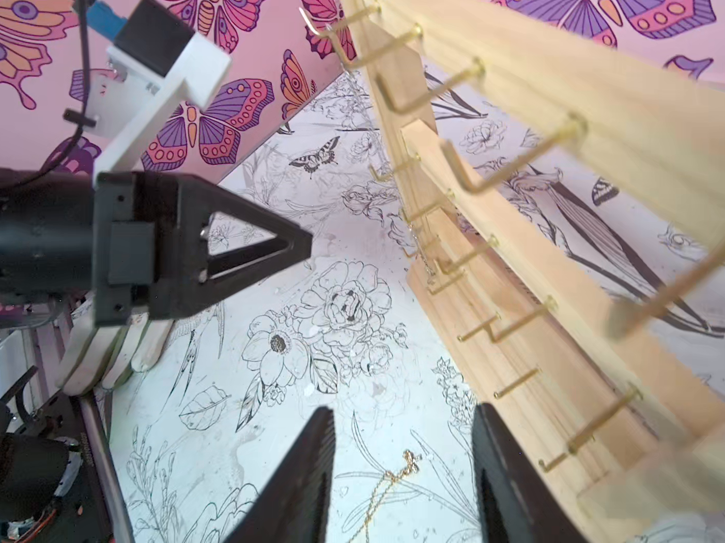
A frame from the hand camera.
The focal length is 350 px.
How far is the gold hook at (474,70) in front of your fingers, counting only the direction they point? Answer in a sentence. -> Along the tool axis, the gold hook at (474,70) sits beyond the tool tip by 5.7 cm.
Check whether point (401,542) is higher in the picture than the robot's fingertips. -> No.
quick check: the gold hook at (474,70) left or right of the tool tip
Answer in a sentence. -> The gold hook at (474,70) is positioned to the gripper's right.
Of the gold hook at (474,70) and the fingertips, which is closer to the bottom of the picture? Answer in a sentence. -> The fingertips are nearer the bottom of the picture than the gold hook at (474,70).
